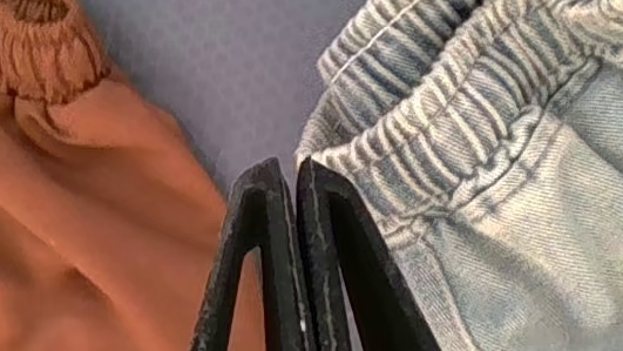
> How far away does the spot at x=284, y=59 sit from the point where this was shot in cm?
34.4
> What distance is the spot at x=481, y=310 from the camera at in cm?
27.3
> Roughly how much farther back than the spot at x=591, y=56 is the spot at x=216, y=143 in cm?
7.0
